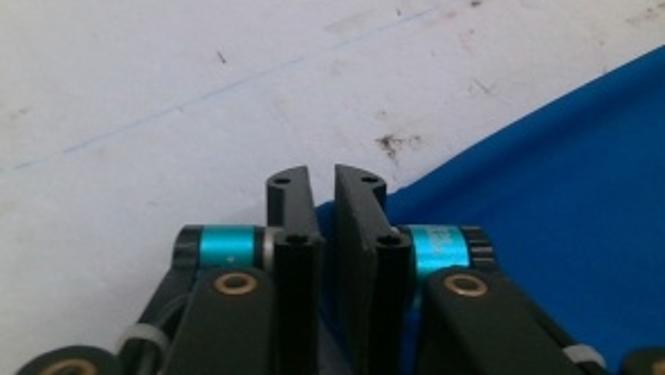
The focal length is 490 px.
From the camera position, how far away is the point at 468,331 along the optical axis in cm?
6.5

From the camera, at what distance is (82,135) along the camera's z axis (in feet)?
0.420

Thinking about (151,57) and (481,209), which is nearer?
(481,209)

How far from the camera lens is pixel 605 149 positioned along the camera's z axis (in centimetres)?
14.5

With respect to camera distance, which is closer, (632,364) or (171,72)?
(632,364)

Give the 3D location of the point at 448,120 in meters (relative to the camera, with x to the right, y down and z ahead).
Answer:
(0.034, -0.020, 0.152)

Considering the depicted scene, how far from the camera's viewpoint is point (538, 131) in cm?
14.2

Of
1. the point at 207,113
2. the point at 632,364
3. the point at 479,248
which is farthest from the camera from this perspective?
the point at 207,113

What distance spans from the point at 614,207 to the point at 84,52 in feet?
0.508

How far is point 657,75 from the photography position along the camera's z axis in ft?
0.561

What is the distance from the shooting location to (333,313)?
99mm

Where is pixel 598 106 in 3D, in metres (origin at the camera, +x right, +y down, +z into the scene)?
(0.080, -0.024, 0.157)

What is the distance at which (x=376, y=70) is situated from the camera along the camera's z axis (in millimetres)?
158

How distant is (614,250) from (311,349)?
0.081 meters

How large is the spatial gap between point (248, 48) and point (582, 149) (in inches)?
4.04

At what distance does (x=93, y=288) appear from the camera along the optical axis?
107mm

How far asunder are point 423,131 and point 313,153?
34 millimetres
